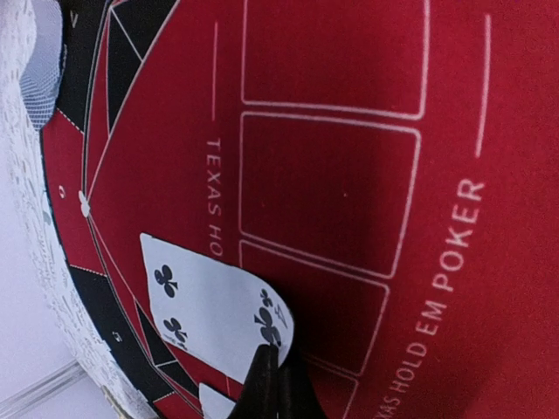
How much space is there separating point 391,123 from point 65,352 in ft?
2.250

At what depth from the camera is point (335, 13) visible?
0.182 ft

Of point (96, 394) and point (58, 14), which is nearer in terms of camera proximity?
point (58, 14)

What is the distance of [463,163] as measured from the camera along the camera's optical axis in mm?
51

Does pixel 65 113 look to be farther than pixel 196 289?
Yes

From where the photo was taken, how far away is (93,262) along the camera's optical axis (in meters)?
0.171

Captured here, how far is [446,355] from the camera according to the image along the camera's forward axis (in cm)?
6.2

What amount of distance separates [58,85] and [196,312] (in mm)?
154

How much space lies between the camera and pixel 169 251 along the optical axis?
11.1 cm

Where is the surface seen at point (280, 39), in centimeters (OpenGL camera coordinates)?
(0.1, 4.0, -6.4)

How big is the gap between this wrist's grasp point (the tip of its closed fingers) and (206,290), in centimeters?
3.5

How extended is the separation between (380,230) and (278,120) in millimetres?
36

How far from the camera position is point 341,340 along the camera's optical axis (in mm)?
79

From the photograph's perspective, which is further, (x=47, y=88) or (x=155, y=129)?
(x=47, y=88)

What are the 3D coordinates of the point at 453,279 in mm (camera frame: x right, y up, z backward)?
(40, -17, -58)

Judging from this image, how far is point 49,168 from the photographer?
0.182 meters

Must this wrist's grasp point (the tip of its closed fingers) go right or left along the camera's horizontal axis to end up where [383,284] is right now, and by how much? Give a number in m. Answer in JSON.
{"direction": "right", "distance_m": 0.025}

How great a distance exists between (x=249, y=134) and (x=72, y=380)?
671 mm

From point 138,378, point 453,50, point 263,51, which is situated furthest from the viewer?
point 138,378

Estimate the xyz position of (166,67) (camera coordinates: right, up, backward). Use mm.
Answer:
(-37, 46, -87)

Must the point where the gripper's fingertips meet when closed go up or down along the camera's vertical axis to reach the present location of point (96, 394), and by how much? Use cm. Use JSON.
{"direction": "down", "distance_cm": 32.1}

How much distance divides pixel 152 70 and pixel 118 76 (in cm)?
2.6

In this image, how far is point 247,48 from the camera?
0.069 metres

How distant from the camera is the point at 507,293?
2.01 inches

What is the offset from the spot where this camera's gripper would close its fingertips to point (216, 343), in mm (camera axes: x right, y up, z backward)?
(-25, -5, -18)

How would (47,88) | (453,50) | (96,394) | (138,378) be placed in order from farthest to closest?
(96,394) > (138,378) > (47,88) > (453,50)

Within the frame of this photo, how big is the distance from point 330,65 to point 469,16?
0.106ft
